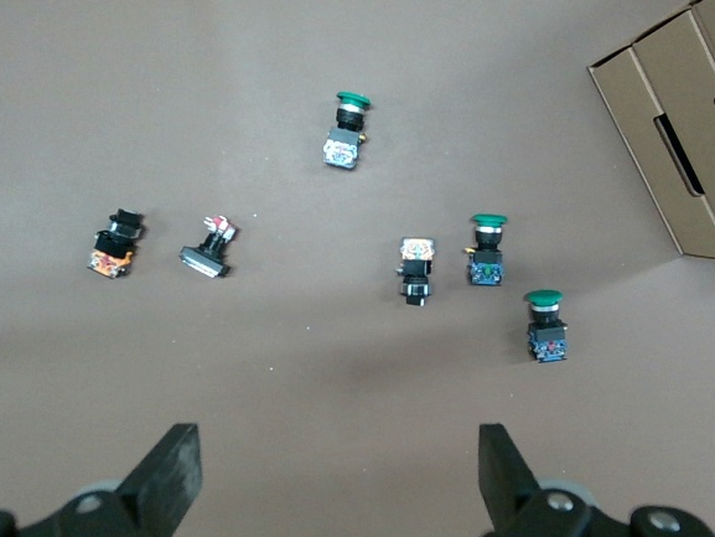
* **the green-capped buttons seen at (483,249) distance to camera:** 53.6 centimeters.
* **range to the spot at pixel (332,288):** 56.4 centimeters.
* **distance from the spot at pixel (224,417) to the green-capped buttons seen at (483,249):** 36.9 centimeters.
